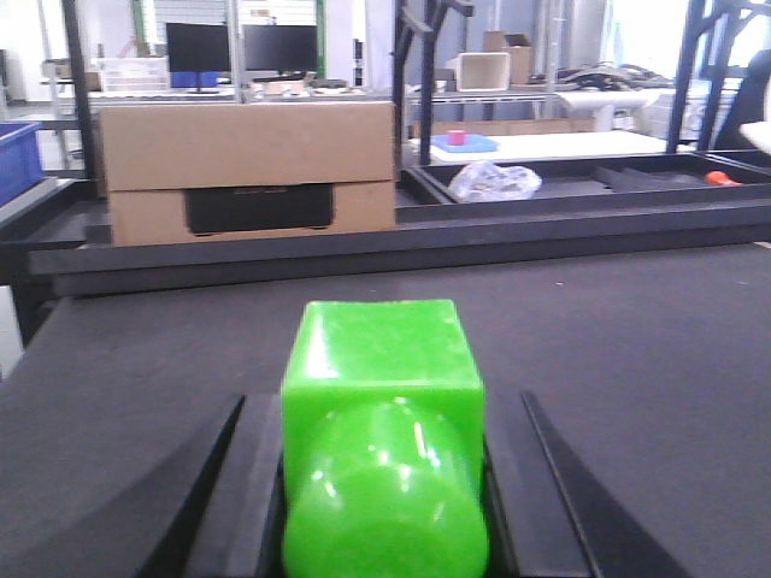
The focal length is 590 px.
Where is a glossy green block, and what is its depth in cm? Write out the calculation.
Position in the image: (378, 349)
Endpoints: (282, 440), (485, 438)
Size in pixels = √((485 - 282)² + (440 - 438)²) = 203 px
Actual size ≈ 3.2 cm
Distance from the camera = focal length × actual size / size in pixels = 590 × 3.2 / 203 = 9.3 cm
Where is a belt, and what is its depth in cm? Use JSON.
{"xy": [627, 324], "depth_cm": 83.2}
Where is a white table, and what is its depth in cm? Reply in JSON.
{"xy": [566, 145], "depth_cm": 239.6}
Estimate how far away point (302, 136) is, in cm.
93.3
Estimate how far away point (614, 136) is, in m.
2.574
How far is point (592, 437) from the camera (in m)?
0.599
